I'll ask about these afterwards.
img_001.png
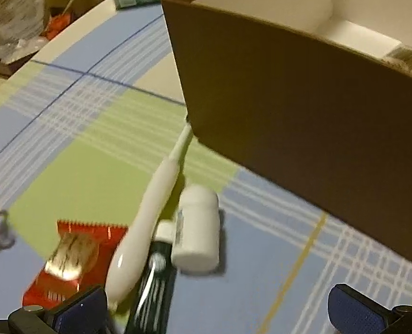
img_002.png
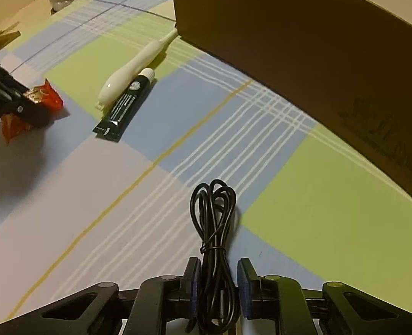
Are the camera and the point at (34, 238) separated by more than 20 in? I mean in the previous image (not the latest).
No.
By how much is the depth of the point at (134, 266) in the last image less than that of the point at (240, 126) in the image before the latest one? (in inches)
2.1
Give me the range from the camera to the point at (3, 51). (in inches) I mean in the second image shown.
14.2
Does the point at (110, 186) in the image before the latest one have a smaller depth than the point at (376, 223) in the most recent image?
No.
